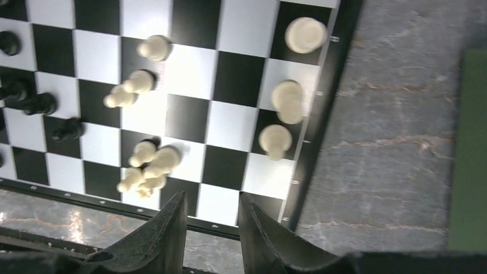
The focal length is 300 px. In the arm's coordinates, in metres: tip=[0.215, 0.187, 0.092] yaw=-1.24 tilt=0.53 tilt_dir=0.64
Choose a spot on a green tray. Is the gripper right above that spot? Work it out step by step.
Green tray: pixel (479, 152)
Where the gripper would land: (229, 156)
Offset right in the picture ≈ 0.150 m
Offset up in the picture ≈ 0.014 m
Picture right, in the arm's axes = (cos(yaw), sin(yaw)) = (cos(-1.24), sin(-1.24)) = (0.325, -0.946)
Picture up, in the arm's axes = (-sin(yaw), cos(yaw)) = (0.946, 0.325)
Move = offset right * picture right + offset up * picture up = 0.150 * (0.325, -0.946) + 0.014 * (0.946, 0.325) = (0.062, -0.137) m
New position = tip + move = (0.215, 0.187) + (0.062, -0.137) = (0.277, 0.050) m
Length of the move = sqrt(0.062^2 + (-0.137)^2) = 0.150 m
Lined up (within 0.02 m)? 0.150 >= 0.02, so no
